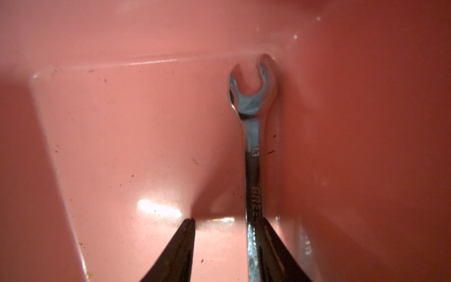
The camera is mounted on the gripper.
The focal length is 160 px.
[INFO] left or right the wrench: right
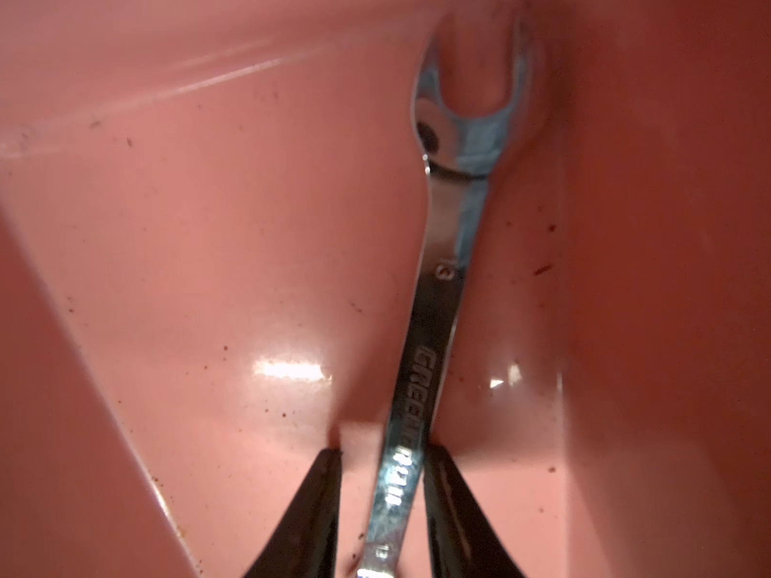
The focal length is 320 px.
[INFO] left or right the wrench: right
